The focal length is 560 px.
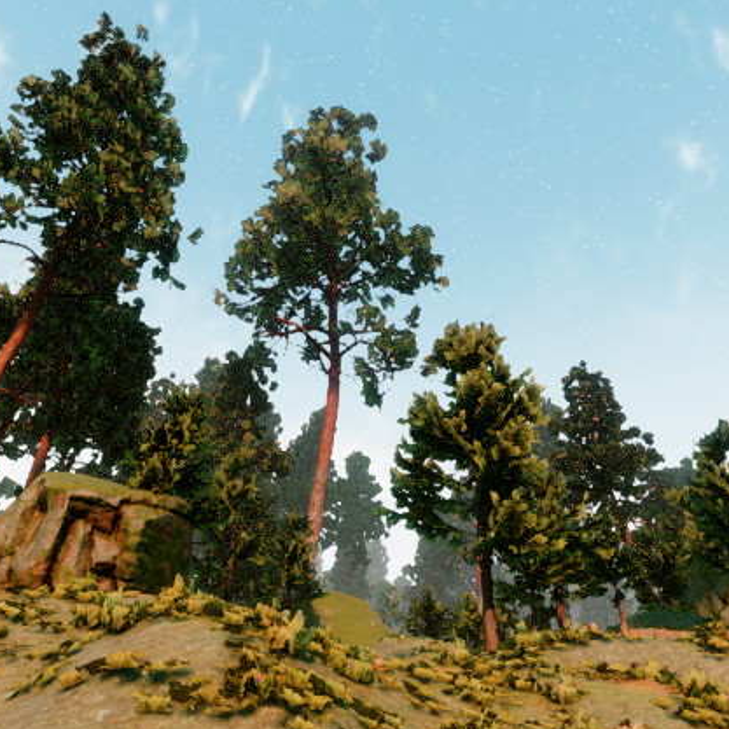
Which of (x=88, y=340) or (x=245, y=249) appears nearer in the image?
(x=88, y=340)

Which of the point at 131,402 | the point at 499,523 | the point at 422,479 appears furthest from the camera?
the point at 131,402

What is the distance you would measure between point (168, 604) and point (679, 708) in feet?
25.7

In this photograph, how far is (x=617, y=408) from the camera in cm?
5358

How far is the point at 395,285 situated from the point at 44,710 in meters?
54.5

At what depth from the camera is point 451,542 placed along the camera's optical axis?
17338 millimetres

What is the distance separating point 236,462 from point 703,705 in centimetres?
4008

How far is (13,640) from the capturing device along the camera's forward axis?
7736 millimetres

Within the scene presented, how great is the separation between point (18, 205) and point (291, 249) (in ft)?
109

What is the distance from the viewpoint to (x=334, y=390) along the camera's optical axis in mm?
52199

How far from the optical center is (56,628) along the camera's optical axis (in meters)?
8.11

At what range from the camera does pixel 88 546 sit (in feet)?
38.0

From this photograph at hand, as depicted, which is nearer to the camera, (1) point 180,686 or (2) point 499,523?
(1) point 180,686

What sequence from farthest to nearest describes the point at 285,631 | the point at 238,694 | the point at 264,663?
1. the point at 285,631
2. the point at 264,663
3. the point at 238,694

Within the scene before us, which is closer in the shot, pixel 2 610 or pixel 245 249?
pixel 2 610

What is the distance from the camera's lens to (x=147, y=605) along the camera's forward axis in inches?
333

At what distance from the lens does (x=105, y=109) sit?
28525 mm

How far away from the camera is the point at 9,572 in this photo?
1126 cm

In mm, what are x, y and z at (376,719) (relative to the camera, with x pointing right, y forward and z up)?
(125, 6374, -4085)

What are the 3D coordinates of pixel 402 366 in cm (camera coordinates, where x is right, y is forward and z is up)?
(323, 4904, -18)

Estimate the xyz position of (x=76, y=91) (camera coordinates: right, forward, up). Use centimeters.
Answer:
(-1568, 2988, 1475)

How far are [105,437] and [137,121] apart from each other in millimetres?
20794

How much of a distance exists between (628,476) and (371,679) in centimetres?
4679
